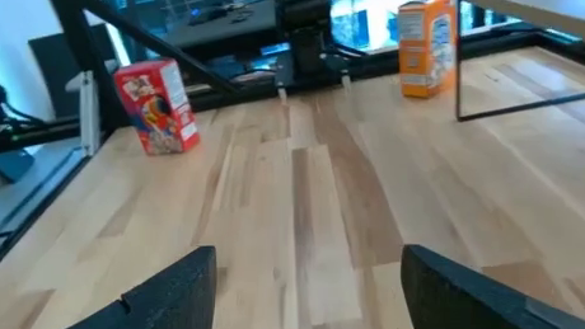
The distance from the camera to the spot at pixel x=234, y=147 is 57 centimetres.
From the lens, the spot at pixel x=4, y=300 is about 36 centimetres away.
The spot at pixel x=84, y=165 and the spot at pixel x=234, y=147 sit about 25 centimetres from each other.
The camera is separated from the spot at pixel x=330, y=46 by 77 centimetres.
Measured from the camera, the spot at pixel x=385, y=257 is 32 centimetres away.
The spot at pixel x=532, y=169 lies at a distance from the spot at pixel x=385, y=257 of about 18 centimetres.
